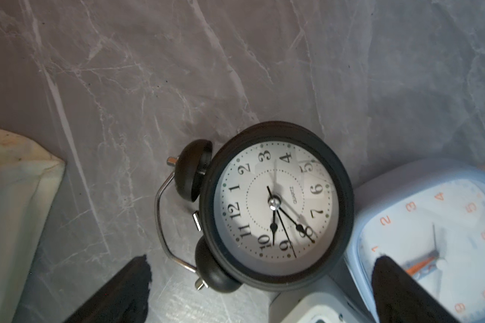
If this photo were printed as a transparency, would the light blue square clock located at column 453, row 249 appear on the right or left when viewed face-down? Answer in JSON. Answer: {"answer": "left"}
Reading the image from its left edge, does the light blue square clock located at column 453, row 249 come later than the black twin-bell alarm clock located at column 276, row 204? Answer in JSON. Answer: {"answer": "yes"}
